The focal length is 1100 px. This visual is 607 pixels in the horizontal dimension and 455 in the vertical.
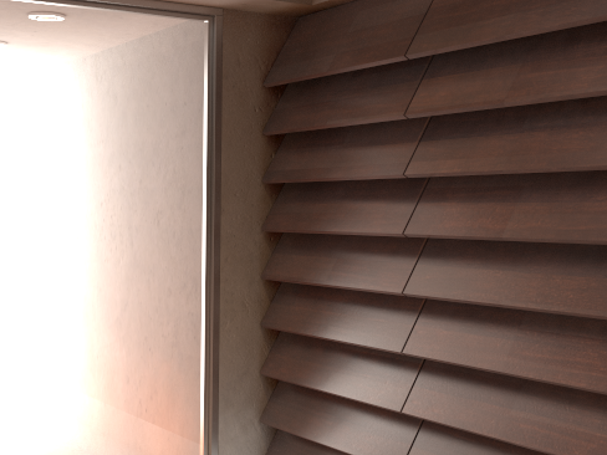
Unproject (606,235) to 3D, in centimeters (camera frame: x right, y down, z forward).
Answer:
(76, 2, 274)

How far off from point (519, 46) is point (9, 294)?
1.97 metres

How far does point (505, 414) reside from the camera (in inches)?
123

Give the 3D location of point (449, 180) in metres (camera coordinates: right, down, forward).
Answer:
(0.46, -0.15, 3.45)

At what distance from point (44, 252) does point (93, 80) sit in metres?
0.65

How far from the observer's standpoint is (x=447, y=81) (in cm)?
340

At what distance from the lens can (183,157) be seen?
4.23 metres

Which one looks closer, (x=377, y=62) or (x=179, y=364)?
(x=377, y=62)

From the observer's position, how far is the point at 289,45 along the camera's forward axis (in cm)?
435

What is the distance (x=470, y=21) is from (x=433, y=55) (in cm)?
31

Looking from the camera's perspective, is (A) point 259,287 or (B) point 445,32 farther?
(A) point 259,287

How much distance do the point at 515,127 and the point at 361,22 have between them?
3.19 feet

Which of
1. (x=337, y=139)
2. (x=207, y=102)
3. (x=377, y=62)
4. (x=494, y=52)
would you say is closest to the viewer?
(x=494, y=52)

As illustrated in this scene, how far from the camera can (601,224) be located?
2779 millimetres

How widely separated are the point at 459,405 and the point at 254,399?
1.26 meters

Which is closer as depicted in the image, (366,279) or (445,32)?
(445,32)

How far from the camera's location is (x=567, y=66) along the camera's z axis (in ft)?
9.58

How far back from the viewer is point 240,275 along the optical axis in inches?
170

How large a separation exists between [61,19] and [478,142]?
164cm

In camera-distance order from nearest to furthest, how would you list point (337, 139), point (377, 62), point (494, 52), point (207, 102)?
1. point (494, 52)
2. point (377, 62)
3. point (337, 139)
4. point (207, 102)

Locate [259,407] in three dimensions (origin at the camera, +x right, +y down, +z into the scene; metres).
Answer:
(-0.17, 0.71, 4.38)

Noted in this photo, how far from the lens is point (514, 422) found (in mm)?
3080

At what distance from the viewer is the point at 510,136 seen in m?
3.14
